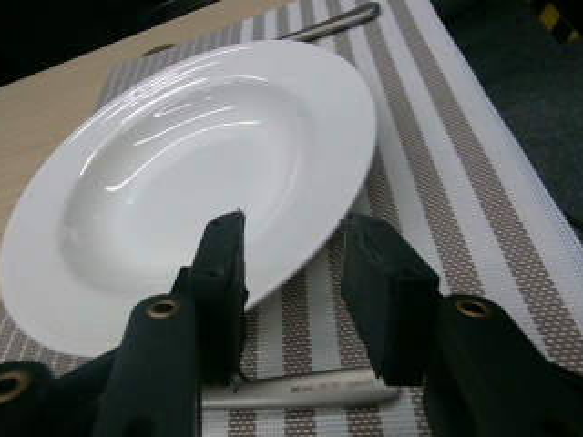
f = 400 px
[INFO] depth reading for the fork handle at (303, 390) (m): 0.145
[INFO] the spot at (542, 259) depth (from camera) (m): 0.155
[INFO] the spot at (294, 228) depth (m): 0.161
